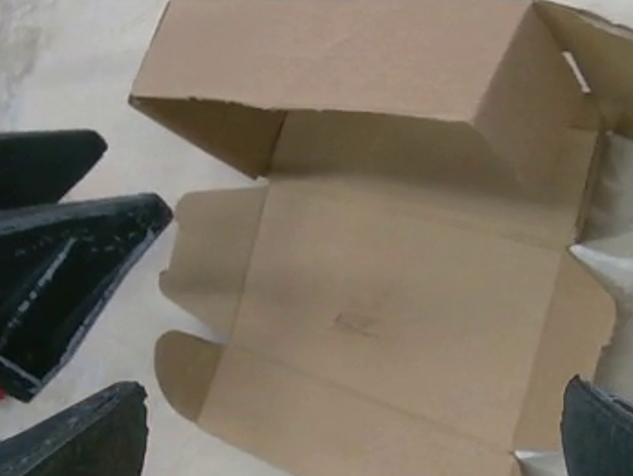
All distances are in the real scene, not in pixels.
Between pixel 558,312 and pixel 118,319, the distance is 29.3 centimeters.
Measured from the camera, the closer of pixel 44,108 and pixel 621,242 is pixel 621,242.
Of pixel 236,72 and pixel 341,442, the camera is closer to pixel 236,72.
